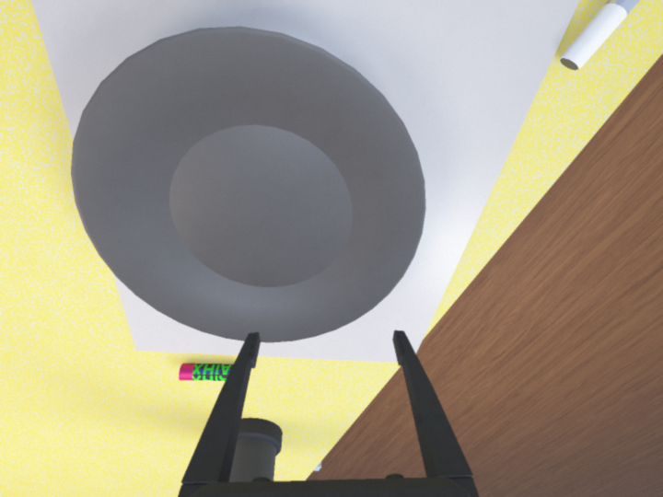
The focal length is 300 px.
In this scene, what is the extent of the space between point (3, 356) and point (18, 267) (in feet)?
0.46

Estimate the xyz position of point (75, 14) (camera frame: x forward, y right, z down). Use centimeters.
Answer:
(17.3, -14.7, -13.5)

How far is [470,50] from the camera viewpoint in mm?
194

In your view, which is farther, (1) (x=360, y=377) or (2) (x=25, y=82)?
(1) (x=360, y=377)

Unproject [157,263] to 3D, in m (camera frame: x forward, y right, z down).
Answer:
(0.254, -0.147, 0.013)

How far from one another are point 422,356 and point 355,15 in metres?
1.58

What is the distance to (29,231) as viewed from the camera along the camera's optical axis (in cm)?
24.8

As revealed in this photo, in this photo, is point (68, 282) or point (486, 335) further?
point (486, 335)

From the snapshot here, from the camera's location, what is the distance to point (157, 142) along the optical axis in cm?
20.5

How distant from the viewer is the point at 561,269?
1.26 m

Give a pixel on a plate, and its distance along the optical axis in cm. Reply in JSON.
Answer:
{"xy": [248, 184], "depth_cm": 23.0}

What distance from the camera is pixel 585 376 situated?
1.72 metres

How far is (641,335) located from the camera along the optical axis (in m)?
1.54

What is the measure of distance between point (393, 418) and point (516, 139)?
1981 mm

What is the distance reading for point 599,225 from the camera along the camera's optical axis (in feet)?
3.79

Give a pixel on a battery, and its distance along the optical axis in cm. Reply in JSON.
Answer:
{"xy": [597, 32], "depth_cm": 18.4}

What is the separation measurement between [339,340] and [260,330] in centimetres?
9.3

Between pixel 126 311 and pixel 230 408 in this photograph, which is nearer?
pixel 230 408

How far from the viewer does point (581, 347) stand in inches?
61.75
